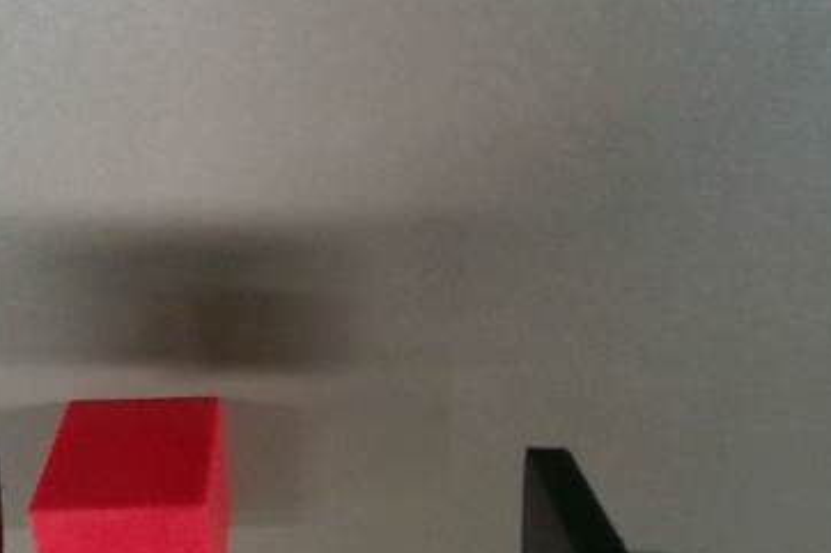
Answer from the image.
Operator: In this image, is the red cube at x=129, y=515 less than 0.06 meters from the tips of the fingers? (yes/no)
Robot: yes
